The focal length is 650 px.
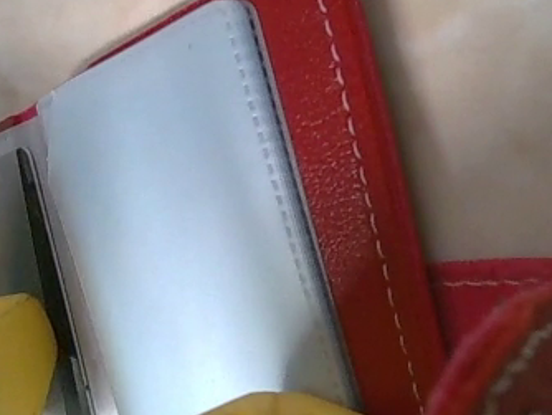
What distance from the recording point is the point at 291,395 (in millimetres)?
89

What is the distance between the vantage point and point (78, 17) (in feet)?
0.411

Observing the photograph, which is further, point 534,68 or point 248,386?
point 248,386

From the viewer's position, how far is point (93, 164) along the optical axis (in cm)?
11.5

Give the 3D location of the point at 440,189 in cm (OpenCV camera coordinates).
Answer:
(1.9, -0.2, 7.7)

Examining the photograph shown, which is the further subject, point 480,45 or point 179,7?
point 179,7

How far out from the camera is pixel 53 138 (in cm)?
12.3

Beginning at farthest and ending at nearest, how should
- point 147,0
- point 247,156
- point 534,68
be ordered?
point 147,0 → point 247,156 → point 534,68

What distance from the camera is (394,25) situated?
0.076 m

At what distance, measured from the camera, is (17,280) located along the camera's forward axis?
0.501ft

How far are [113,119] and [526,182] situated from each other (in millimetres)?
68

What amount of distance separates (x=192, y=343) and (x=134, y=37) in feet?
0.176

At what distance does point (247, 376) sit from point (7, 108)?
97mm

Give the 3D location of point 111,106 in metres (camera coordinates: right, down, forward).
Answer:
(-0.027, -0.017, 0.108)

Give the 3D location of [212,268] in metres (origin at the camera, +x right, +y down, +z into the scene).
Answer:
(-0.010, 0.009, 0.098)

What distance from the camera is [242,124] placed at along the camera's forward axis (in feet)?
0.288

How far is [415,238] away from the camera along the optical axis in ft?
0.255

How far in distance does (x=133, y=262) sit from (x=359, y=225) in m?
0.048

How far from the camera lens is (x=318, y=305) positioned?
0.282 ft

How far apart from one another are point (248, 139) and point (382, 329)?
30mm

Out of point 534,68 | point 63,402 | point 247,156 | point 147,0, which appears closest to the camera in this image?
point 534,68

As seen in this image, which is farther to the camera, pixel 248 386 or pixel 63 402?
pixel 63 402

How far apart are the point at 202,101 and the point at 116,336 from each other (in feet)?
0.170
